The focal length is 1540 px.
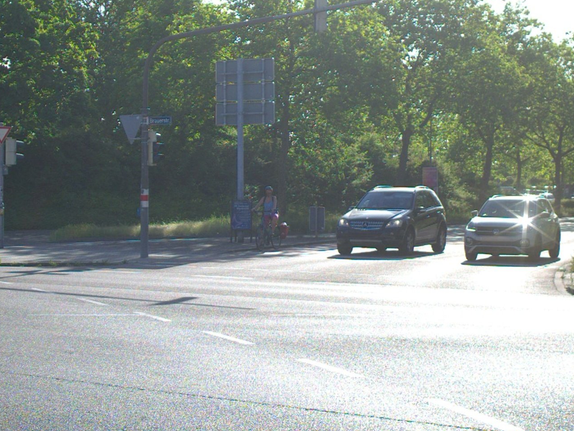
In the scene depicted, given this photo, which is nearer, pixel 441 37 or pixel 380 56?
pixel 380 56

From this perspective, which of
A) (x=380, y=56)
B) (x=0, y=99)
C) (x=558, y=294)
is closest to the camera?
(x=558, y=294)

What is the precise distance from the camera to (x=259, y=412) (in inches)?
387

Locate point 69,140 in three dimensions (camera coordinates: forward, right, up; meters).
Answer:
(60.07, -8.55, 2.92)

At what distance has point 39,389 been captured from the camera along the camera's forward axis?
10883 mm

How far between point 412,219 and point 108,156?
1036 inches

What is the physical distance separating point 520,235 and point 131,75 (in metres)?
37.6

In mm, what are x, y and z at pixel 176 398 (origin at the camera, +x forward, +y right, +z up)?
(10338, -743, -1226)

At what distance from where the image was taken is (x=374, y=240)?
129 feet

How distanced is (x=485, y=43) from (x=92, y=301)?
183 ft

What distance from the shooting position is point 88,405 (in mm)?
10165

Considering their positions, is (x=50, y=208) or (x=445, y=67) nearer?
(x=50, y=208)

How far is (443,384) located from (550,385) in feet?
2.65

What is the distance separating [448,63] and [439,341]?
199 ft

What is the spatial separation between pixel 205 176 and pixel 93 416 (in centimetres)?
5992

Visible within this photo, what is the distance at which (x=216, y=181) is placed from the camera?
70745 millimetres

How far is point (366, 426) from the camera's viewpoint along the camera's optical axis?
925 centimetres

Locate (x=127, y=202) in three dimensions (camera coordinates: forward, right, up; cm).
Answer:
(6090, -632, 50)

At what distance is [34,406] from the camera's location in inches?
398

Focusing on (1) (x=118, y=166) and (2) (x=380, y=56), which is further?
(1) (x=118, y=166)

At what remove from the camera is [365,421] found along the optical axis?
31.1 feet

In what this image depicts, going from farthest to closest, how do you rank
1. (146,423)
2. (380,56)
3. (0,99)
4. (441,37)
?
(441,37) → (380,56) → (0,99) → (146,423)

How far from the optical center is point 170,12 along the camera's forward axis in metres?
72.4
